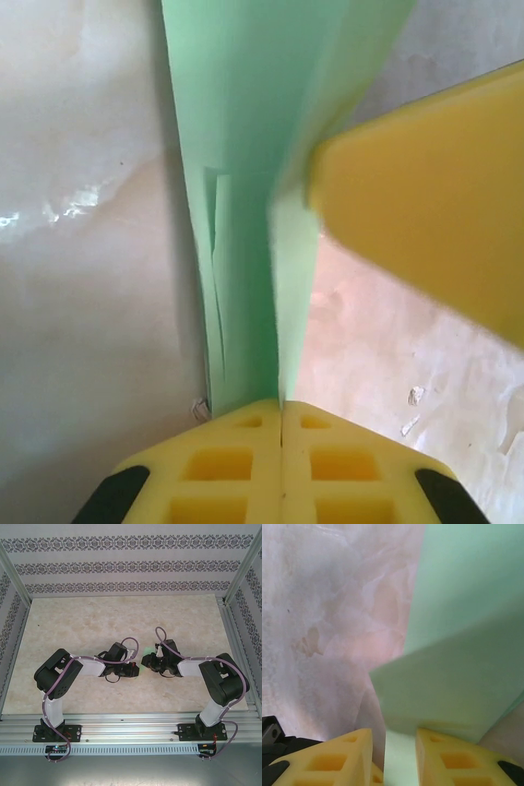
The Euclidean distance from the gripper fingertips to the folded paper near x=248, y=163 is 56 mm.
